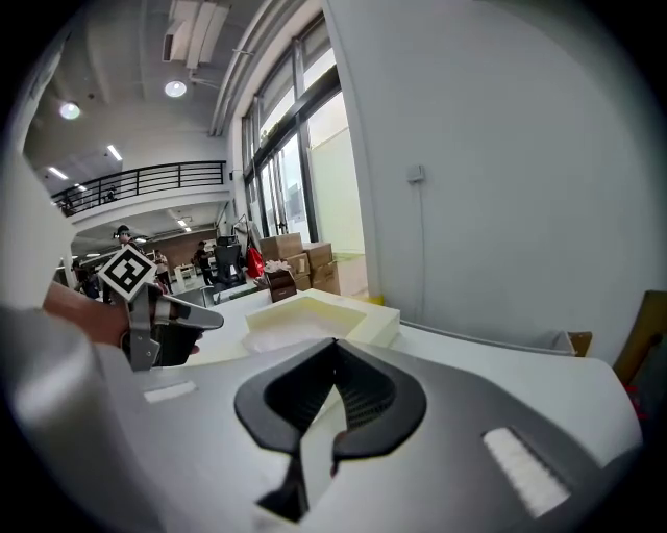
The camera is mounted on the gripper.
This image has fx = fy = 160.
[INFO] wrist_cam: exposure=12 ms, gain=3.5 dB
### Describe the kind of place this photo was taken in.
a high-ceilinged indoor workspace with a balcony

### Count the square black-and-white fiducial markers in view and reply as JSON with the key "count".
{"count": 1}

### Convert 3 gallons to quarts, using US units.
3 US gallons is equal to 12 quarts.

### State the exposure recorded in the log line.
12 ms

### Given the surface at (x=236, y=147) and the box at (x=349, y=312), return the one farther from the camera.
surface at (x=236, y=147)

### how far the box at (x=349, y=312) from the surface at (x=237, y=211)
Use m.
3.92

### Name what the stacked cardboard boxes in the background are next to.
a tall window

